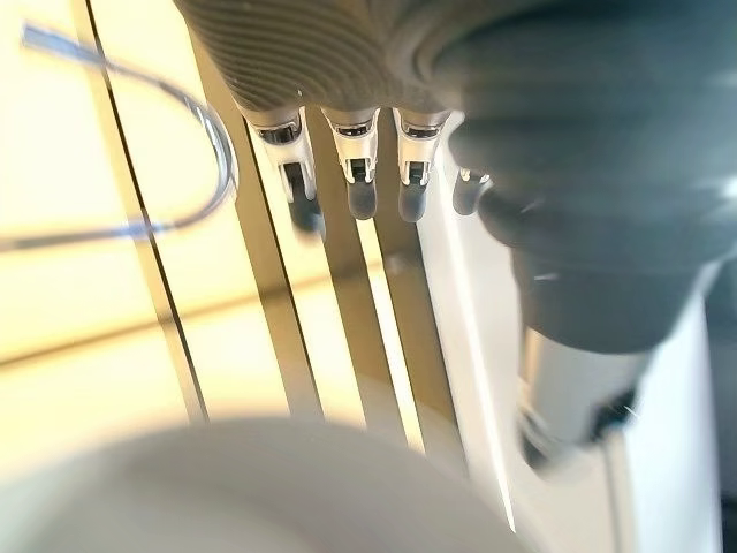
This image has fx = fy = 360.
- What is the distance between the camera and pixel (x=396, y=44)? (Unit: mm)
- 65 mm
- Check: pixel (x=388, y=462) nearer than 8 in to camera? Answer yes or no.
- Yes
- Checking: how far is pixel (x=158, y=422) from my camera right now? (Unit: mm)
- 101 mm
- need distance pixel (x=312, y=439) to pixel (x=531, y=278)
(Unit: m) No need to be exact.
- 0.08 m
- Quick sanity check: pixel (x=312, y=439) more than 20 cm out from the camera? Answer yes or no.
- No
